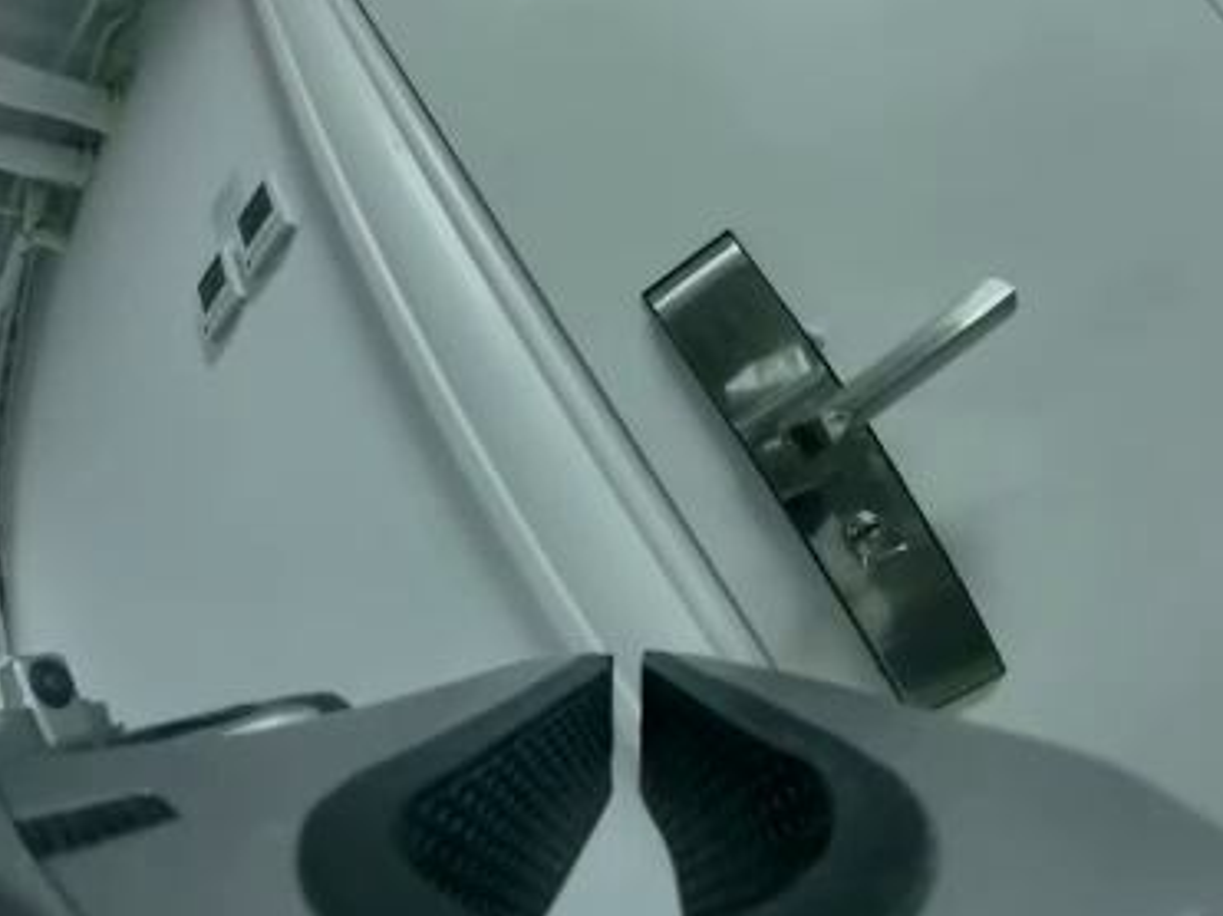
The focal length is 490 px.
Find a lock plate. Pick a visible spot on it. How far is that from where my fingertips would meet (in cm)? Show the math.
Where the fingertips would meet: at (593, 645), depth ≈ 10.7 cm
Lock plate: at (720, 311), depth ≈ 29.2 cm
Ahead = object depth - fingertip depth = 29.2 - 10.7 = 18.5 cm
Right of the fingertips ≈ 6.5 cm
Down from the fingertips ≈ -11.4 cm
Total distance = sqrt(ahead^2 + right^2 + down^2) = sqrt(18.5^2 + 6.5^2 + (-11.4)^2) = 22.7 cm
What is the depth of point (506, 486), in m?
0.333
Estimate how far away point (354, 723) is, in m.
0.063
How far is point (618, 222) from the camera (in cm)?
31.9
